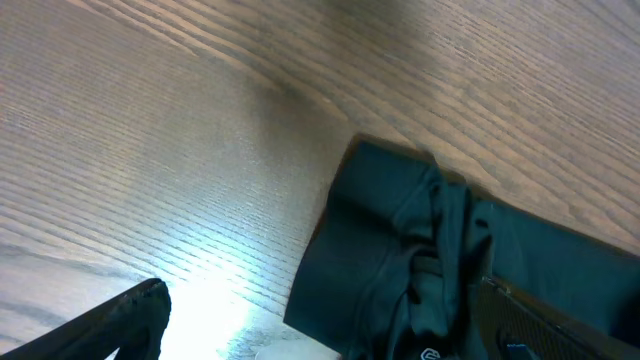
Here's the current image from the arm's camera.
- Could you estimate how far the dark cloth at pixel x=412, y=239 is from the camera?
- roughly 280 millimeters
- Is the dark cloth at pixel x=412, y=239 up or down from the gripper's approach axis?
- down
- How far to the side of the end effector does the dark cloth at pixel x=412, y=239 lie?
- 78 millimeters right
